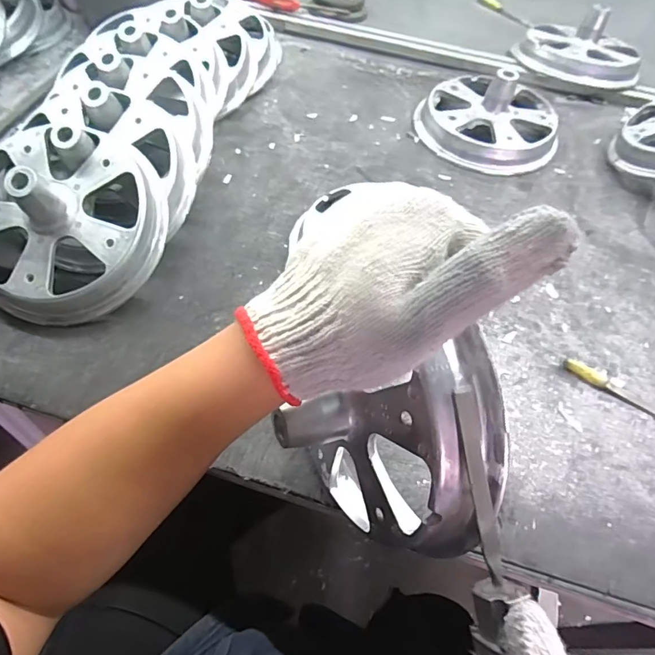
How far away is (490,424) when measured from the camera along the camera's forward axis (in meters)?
0.223

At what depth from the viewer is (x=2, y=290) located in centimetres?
41.2

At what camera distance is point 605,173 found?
0.716m

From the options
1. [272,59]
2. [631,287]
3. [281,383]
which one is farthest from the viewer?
[272,59]

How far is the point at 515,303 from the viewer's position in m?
0.547

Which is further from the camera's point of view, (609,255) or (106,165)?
(609,255)

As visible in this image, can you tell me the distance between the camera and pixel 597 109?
80.8cm

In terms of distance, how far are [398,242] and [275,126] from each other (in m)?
0.571

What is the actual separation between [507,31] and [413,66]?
0.259m

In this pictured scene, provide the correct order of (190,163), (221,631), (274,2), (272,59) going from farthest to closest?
(274,2)
(272,59)
(190,163)
(221,631)

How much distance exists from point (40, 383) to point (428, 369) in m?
0.368

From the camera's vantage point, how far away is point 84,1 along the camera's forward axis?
0.788 meters

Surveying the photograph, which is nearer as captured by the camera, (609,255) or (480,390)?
(480,390)

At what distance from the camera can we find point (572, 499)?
0.405 m

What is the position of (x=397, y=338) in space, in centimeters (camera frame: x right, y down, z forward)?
(2.9, 0.7, 19.6)

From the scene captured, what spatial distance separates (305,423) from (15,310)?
354mm

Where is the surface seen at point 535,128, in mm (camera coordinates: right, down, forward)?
(290, -274, 720)

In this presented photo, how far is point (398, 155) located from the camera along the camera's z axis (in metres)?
0.690

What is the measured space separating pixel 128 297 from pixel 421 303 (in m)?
0.360

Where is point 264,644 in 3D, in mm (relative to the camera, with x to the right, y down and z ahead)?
(-68, 345, 439)

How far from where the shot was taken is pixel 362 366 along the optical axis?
0.696 ft

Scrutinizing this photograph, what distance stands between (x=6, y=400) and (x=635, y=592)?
1.868 ft

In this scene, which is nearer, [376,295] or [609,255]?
[376,295]
